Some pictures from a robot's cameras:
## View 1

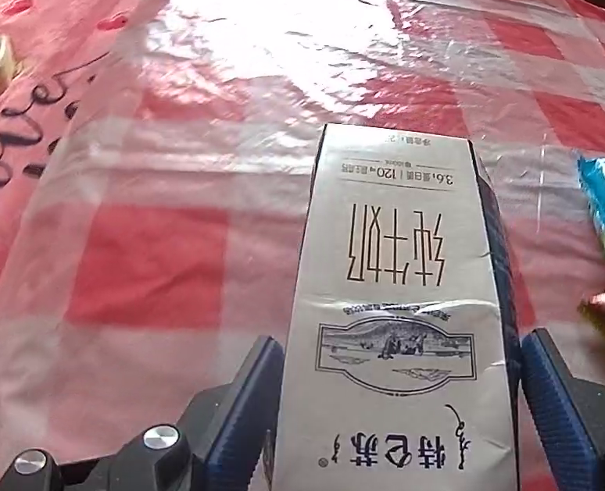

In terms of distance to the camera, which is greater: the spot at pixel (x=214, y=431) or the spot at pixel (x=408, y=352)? The spot at pixel (x=408, y=352)
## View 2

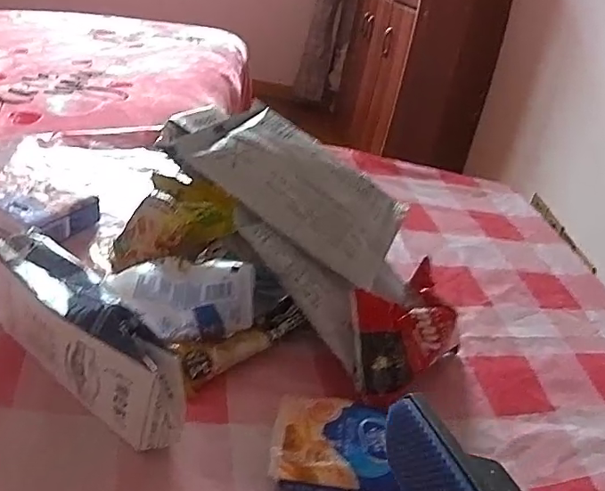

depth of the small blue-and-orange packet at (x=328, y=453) Roughly 25 centimeters
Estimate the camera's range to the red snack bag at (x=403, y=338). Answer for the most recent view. Roughly 31 centimeters
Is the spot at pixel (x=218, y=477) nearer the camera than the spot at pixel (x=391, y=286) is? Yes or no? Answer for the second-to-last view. Yes
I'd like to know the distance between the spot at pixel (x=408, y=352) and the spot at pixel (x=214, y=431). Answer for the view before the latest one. Roughly 5 centimeters
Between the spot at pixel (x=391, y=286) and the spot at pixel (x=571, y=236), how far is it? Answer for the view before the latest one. Roughly 12 centimeters
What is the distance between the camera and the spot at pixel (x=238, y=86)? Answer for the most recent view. Roughly 132 centimeters
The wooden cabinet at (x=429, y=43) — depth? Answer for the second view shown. Roughly 162 centimeters
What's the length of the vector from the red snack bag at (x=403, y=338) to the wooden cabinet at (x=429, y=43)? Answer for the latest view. Roughly 153 centimeters
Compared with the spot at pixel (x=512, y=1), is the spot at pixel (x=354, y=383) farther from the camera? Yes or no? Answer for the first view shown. No
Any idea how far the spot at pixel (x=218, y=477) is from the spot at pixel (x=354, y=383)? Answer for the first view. Roughly 4 centimeters
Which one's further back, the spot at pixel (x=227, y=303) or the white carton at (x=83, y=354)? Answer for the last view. The spot at pixel (x=227, y=303)
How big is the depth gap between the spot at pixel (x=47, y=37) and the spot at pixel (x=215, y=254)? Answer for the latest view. Roughly 92 centimeters
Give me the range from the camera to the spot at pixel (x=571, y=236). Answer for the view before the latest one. Roughly 19 centimeters
